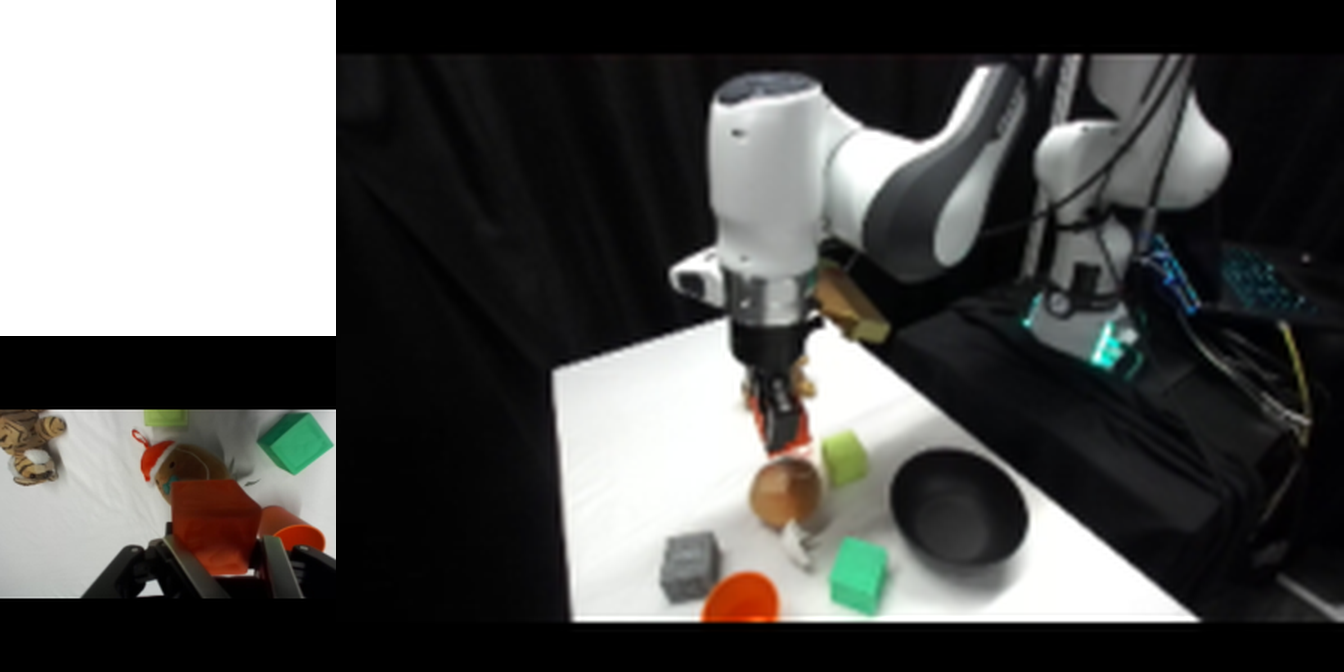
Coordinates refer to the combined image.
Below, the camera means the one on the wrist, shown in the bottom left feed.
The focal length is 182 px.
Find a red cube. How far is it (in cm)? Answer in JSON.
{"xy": [213, 524], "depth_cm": 11.2}
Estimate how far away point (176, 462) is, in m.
0.24
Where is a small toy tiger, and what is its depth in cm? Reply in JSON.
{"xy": [29, 444], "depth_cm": 27.1}
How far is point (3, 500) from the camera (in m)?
0.36
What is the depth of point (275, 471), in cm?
29.6
